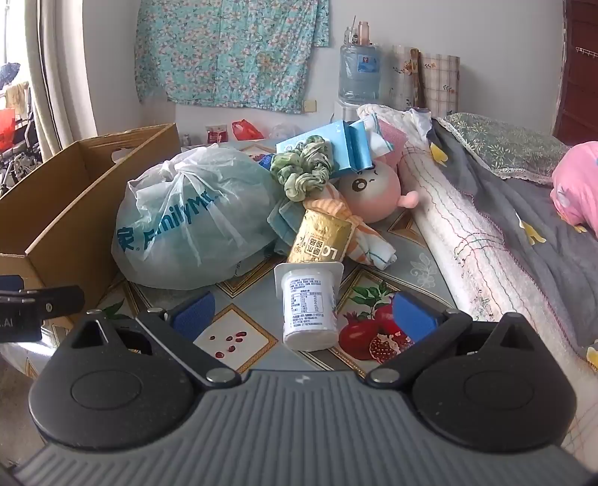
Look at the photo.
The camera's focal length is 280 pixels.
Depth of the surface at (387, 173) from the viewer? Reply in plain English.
It's roughly 35.6 cm from the lens.
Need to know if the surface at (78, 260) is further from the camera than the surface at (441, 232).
no
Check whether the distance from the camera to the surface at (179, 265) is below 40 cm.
yes
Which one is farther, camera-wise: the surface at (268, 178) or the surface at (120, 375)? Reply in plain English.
My answer is the surface at (268, 178).
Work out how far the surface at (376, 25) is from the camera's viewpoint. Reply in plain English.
144.7 cm or so.
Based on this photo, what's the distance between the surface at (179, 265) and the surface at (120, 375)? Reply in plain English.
Best guess: 22.0 cm.
